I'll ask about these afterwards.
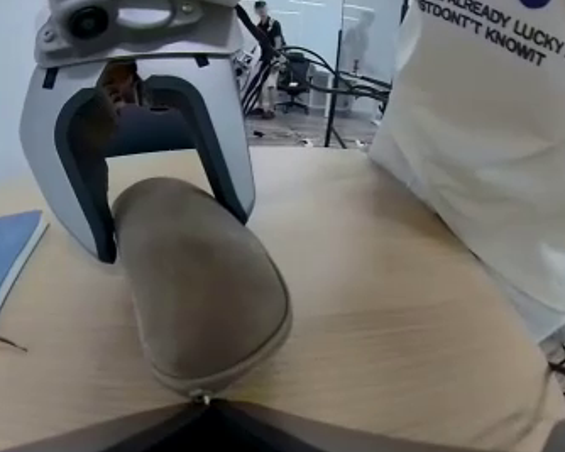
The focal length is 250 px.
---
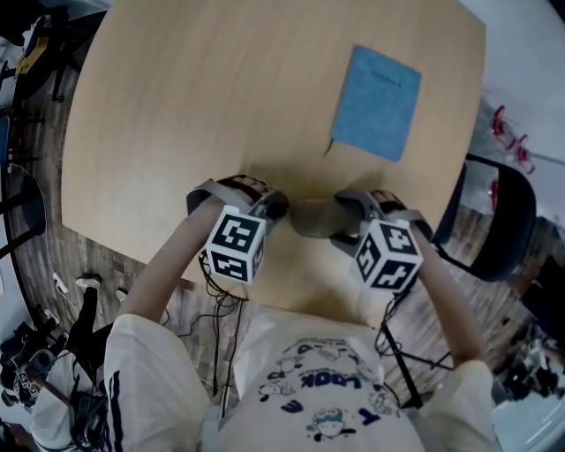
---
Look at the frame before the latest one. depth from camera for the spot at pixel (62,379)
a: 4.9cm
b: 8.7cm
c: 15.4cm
b
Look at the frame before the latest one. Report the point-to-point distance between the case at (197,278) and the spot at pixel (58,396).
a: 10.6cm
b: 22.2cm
a
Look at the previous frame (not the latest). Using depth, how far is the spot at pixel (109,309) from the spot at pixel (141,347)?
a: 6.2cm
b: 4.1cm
b
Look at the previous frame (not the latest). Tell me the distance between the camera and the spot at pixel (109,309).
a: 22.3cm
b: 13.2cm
b
